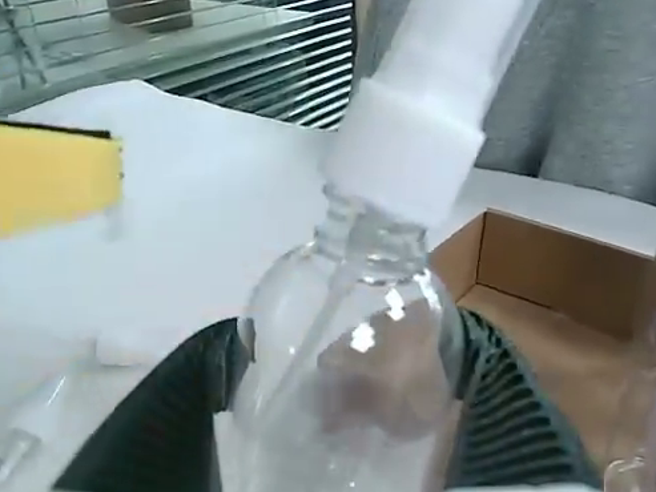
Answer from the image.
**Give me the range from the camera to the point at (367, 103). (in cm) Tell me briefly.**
The range from the camera to the point at (367, 103) is 9.5 cm.

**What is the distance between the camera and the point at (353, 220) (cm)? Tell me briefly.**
The camera sees the point at (353, 220) at a depth of 10.0 cm.

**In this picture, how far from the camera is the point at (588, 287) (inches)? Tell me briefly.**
The estimated depth of the point at (588, 287) from the camera is 12.8 in.

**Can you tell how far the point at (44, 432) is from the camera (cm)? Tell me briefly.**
Looking through the camera, the point at (44, 432) is about 29.0 cm away.

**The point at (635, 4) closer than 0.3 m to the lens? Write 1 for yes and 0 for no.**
0

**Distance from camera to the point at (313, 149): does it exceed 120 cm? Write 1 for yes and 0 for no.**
0

